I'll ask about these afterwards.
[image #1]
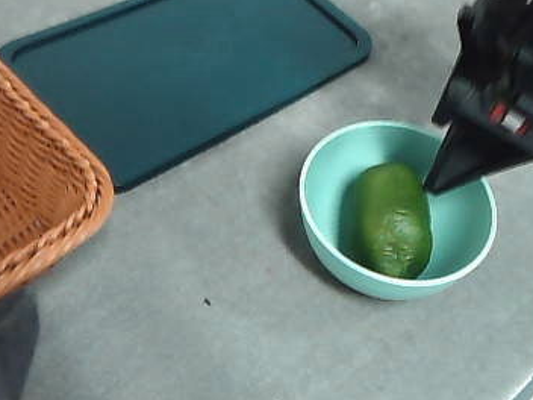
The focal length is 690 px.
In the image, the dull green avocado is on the right.
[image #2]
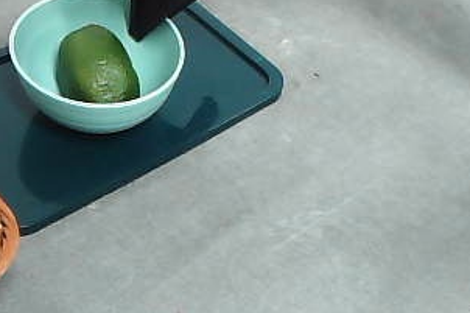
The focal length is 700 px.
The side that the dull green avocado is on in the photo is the left.
